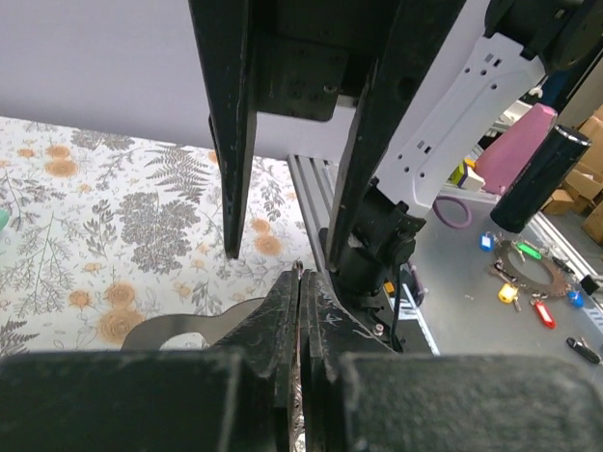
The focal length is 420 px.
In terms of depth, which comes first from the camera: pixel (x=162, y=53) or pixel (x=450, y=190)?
pixel (x=162, y=53)

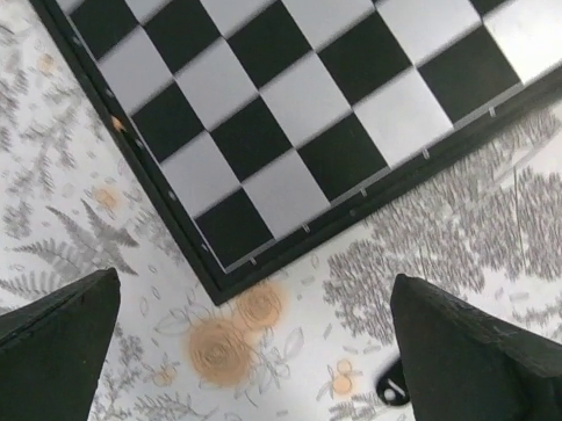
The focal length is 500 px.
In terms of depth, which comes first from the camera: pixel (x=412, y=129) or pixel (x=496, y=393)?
pixel (x=496, y=393)

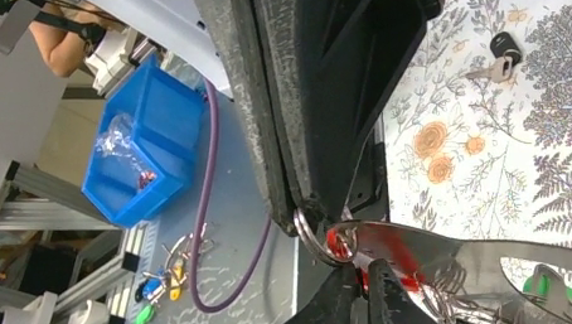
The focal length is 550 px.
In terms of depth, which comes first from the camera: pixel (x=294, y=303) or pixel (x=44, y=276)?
pixel (x=294, y=303)

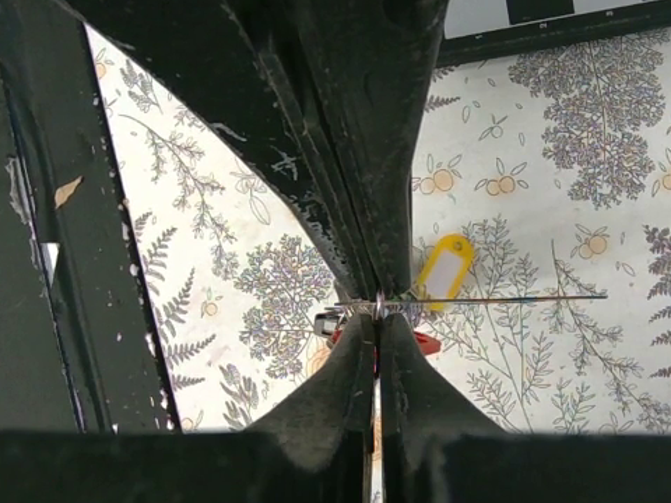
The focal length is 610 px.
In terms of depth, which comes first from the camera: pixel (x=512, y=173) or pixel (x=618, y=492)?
pixel (x=618, y=492)

